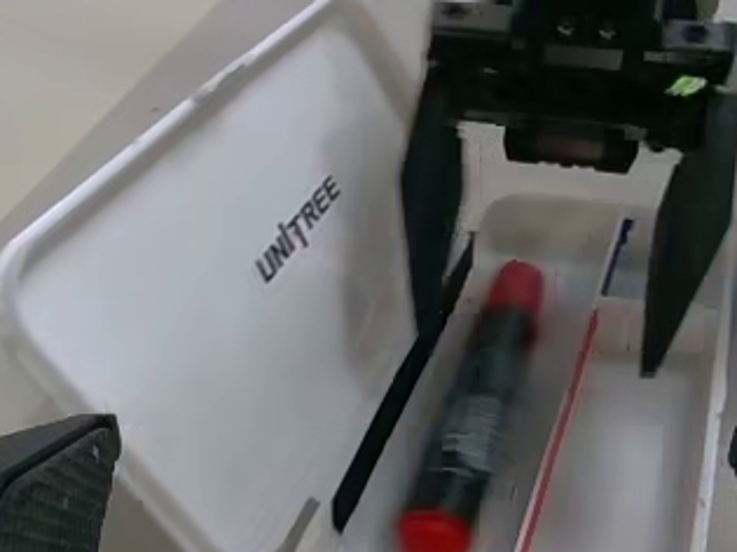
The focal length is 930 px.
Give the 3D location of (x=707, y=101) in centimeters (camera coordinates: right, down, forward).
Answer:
(8.2, -4.2, 23.0)

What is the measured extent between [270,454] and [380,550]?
3.7cm

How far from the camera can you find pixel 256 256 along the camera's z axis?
24.1cm

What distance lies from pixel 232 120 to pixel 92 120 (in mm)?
253

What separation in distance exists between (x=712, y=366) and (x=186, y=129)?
0.16 meters

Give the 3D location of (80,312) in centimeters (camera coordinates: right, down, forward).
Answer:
(-5.9, 0.8, 18.8)

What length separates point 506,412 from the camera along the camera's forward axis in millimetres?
254

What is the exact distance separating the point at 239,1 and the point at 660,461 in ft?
1.51

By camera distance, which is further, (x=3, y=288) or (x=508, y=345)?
(x=508, y=345)

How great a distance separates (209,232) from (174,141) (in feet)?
0.08

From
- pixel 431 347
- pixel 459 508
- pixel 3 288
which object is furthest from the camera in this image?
pixel 431 347

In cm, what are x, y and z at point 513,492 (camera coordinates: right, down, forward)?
(3.8, 5.7, 23.7)

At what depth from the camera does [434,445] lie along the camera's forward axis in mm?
241

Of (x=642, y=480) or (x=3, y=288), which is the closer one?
(x=3, y=288)

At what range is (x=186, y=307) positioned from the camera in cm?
21.4

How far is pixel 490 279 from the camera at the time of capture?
0.32m

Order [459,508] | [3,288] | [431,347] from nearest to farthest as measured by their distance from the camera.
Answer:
[3,288] → [459,508] → [431,347]

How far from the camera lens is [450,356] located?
279 millimetres

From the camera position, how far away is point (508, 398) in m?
0.26

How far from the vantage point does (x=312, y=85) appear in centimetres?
28.3

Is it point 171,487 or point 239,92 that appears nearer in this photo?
point 171,487

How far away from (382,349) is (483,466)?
0.181 ft

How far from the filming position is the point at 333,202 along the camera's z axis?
0.28 m
